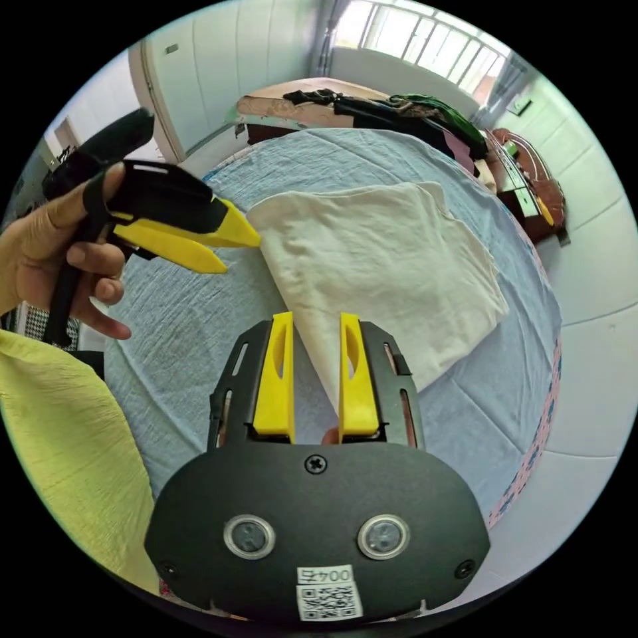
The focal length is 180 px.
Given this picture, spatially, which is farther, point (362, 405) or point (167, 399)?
point (167, 399)

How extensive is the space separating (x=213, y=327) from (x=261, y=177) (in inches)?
9.67

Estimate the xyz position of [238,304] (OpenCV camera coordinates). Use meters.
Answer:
(-0.095, -0.022, 0.199)

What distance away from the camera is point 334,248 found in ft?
0.660

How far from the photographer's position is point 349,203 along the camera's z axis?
214 millimetres

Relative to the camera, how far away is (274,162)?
0.244 m

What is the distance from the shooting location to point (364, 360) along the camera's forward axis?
8.3 cm

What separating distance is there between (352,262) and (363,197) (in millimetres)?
107

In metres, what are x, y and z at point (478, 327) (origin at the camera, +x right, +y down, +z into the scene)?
(0.234, 0.007, 0.213)

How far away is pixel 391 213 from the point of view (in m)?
0.221

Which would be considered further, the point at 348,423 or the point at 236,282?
the point at 236,282

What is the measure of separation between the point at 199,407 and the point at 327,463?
0.200m

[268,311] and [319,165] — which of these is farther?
[319,165]

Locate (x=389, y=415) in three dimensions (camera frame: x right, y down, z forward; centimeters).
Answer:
(2.6, 3.5, 6.2)

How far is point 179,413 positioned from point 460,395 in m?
0.386

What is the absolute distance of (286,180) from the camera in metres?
0.239

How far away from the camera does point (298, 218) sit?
7.95 inches

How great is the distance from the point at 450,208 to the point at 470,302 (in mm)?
225

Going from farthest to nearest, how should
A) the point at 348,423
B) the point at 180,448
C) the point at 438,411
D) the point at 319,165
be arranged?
the point at 319,165
the point at 438,411
the point at 180,448
the point at 348,423

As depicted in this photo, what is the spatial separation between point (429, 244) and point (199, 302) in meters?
0.317

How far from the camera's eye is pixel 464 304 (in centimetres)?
21.8

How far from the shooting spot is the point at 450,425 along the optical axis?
8.22 inches

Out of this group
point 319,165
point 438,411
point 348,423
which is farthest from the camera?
point 319,165
